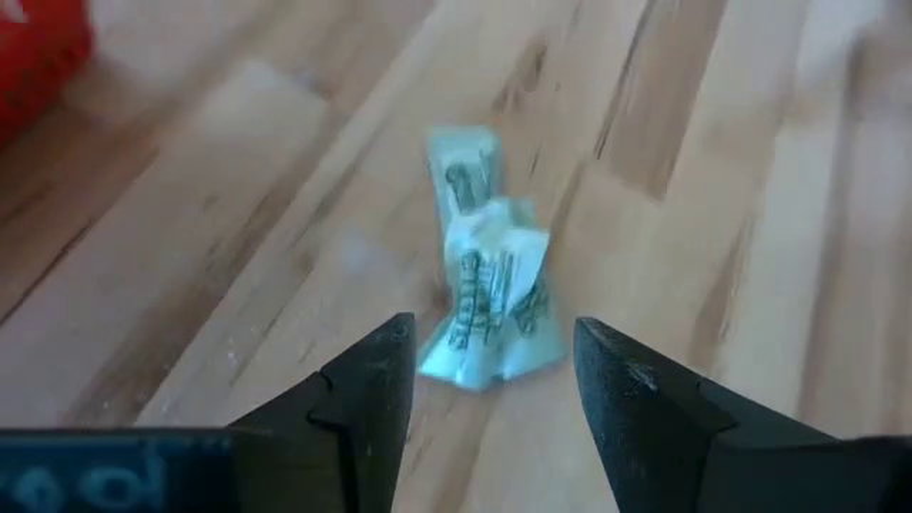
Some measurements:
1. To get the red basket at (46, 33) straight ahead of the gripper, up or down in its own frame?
To aim directly at the red basket at (46, 33), the end effector must shift, in its own frame, up.
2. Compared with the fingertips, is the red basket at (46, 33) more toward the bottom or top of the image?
The red basket at (46, 33) is nearer the top of the image than the fingertips.
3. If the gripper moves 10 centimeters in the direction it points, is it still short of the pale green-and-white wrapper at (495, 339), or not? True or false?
False
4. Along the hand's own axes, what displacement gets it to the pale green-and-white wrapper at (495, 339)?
In gripper coordinates, the offset from the fingertips to the pale green-and-white wrapper at (495, 339) is 0.1 inches right, 1.0 inches down and 1.8 inches forward.
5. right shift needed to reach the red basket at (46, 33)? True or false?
False
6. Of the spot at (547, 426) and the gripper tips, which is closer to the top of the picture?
The gripper tips are nearer the top of the picture than the spot at (547, 426).
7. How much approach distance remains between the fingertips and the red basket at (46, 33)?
To be level with the red basket at (46, 33), the gripper must still advance 1.9 inches.
